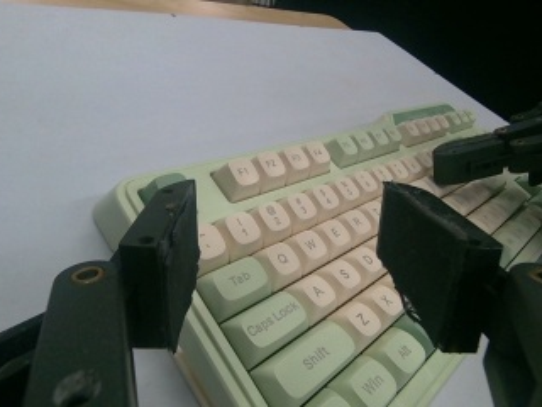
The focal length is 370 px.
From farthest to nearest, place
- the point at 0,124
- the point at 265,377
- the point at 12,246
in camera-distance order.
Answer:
the point at 0,124 → the point at 12,246 → the point at 265,377

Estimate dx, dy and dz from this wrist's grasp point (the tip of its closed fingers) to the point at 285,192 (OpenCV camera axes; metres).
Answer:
(0.003, -0.008, 0.077)

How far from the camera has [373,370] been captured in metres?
0.137

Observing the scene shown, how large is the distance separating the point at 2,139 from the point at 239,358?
0.535ft

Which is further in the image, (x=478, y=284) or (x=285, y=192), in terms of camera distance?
(x=285, y=192)

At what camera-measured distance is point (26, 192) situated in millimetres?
166

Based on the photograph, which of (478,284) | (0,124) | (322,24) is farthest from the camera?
(322,24)

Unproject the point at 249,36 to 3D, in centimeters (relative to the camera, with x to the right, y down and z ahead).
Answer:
(-2.4, -18.6, 40.8)

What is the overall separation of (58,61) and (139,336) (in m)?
0.245

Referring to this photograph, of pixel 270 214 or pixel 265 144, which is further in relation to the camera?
pixel 265 144

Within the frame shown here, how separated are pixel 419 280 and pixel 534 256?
22.4 centimetres

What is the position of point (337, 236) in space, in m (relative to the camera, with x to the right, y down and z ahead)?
(0.032, 0.016, 0.178)

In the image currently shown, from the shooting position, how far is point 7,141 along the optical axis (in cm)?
18.2

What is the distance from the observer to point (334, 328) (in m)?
0.142

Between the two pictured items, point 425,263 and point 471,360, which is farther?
point 471,360

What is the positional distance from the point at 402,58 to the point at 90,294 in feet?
2.006

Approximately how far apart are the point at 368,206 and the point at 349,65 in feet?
1.019

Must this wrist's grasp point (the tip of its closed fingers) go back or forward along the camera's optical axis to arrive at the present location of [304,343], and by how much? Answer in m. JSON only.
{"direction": "forward", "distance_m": 0.021}

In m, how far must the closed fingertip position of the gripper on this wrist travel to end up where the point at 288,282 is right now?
0.051

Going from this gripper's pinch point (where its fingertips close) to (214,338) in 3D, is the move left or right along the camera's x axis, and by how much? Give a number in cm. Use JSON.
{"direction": "left", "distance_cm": 2.4}

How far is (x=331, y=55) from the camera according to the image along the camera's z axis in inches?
18.23

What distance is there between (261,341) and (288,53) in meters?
0.360

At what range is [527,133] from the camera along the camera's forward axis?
0.815 feet

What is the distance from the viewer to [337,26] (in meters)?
0.642

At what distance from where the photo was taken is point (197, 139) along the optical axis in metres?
0.243

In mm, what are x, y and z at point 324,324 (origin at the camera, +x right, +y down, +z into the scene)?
(21, 47, 144)

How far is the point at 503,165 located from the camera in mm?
240
